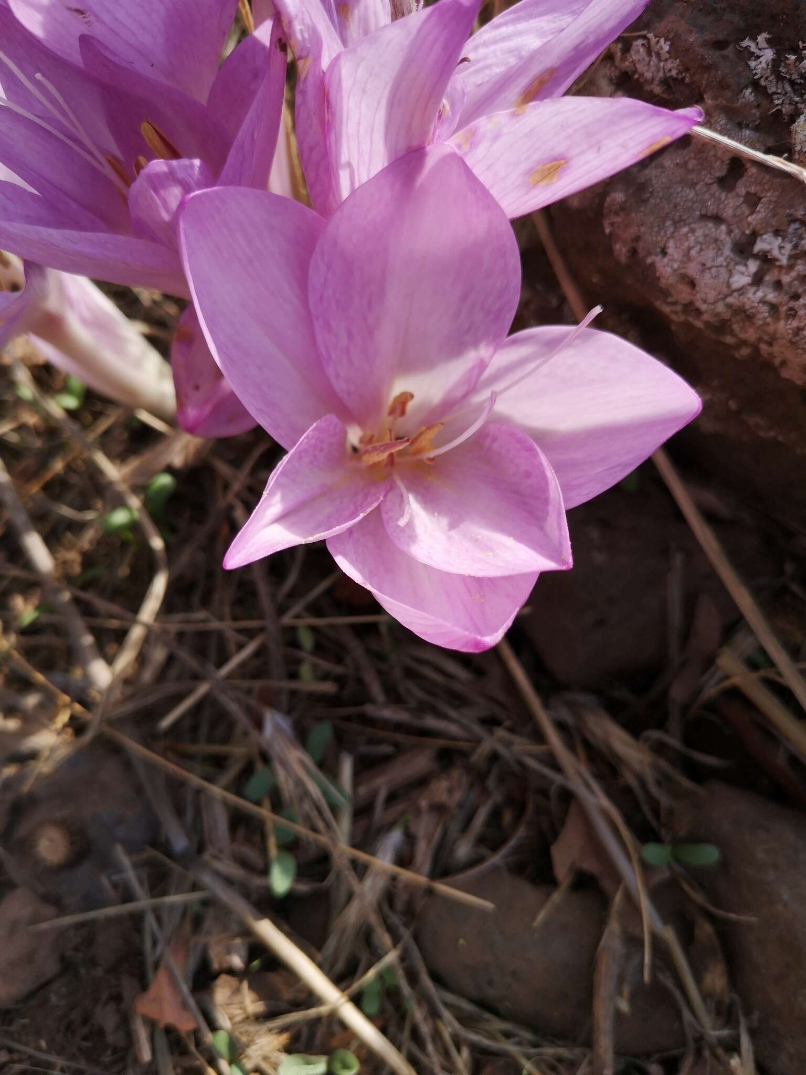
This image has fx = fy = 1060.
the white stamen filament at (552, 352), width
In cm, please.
Width-wise, the white stamen filament at (552, 352) comes in at 0.1cm.

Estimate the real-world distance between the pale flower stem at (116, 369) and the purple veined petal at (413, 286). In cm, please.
The pale flower stem at (116, 369) and the purple veined petal at (413, 286) sit about 7.6cm from each other.

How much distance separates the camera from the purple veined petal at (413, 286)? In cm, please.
Measured from the camera, the purple veined petal at (413, 286) is 16.4cm away.

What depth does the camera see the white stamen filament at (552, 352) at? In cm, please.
The distance from the camera to the white stamen filament at (552, 352) comes out to 16.4cm.

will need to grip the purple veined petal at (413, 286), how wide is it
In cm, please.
The true width of the purple veined petal at (413, 286) is 3.2cm.

